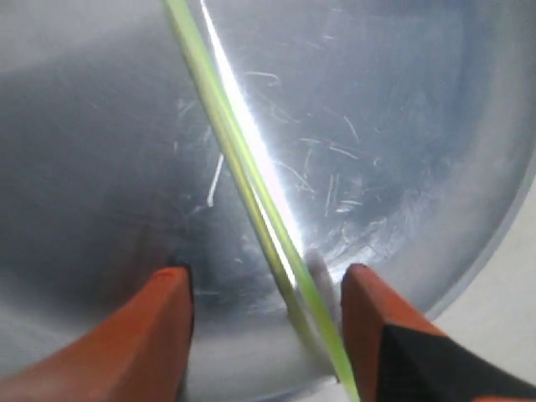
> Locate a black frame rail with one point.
not in view
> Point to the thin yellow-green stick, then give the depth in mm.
(237, 167), 134 millimetres
